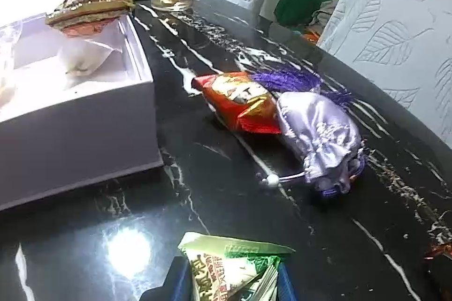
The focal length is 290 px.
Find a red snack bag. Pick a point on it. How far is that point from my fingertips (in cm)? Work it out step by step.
Where the fingertips would meet: at (230, 266), depth ≈ 13.1 cm
Red snack bag: at (241, 101), depth ≈ 17.8 cm
Forward = object depth - fingertip depth = 17.8 - 13.1 = 4.7 cm
Right of the fingertips ≈ 0.7 cm
Down from the fingertips ≈ -9.2 cm
Straight-line distance = sqrt(forward^2 + right^2 + down^2) = sqrt(4.7^2 + 0.7^2 + (-9.2)^2) = 10.4 cm
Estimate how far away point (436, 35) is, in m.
0.376
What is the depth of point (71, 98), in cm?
11.6
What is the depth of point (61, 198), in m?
0.149
